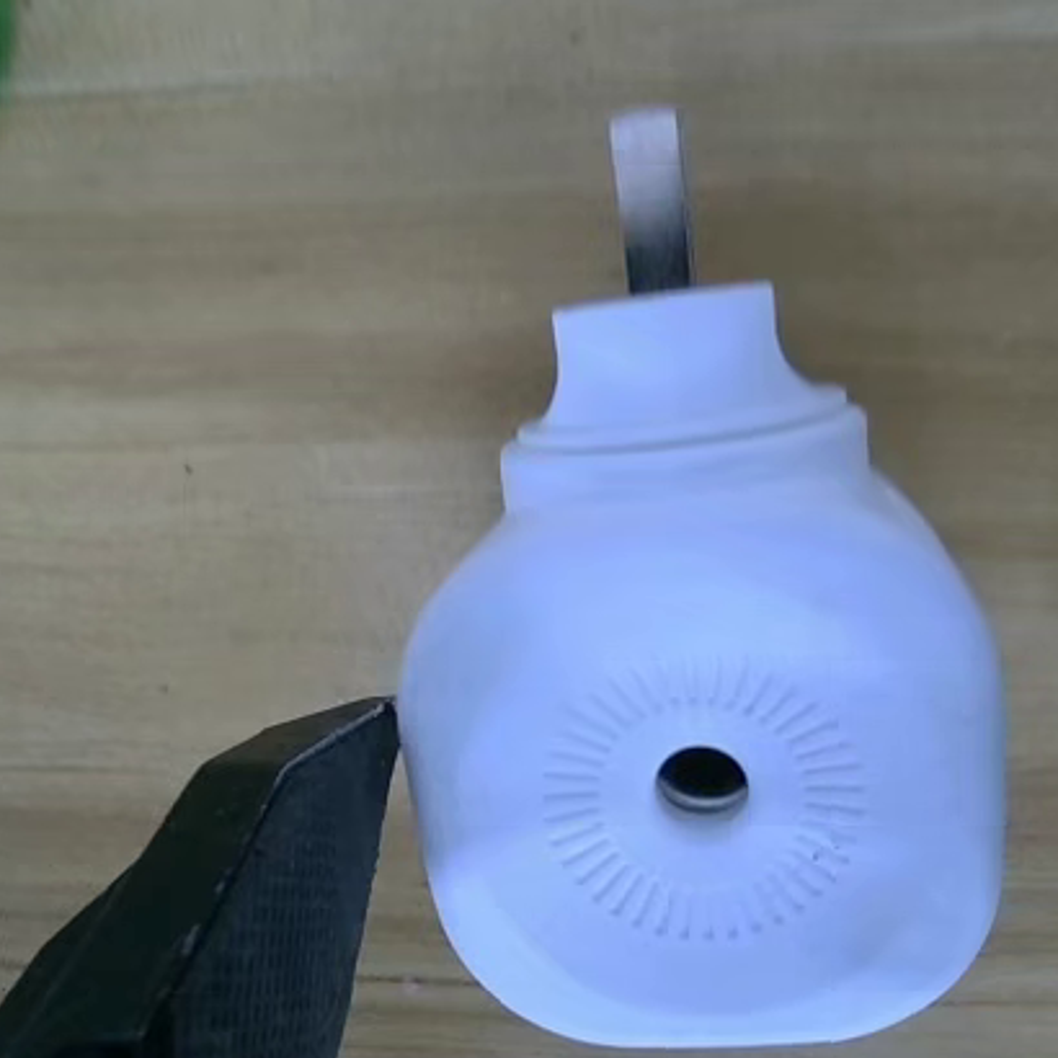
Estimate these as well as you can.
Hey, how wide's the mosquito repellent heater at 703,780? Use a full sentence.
The real width of the mosquito repellent heater at 703,780 is roughly 47 mm.
